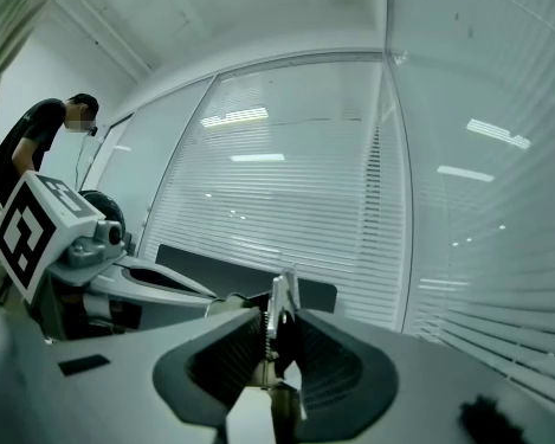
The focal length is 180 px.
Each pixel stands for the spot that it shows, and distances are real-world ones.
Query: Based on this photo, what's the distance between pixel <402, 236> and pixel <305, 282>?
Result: ~0.339 m.
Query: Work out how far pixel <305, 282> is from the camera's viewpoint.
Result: ~0.519 m.
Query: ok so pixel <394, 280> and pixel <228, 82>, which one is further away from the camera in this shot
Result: Pixel <228, 82>.
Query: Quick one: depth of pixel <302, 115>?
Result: ~0.748 m.
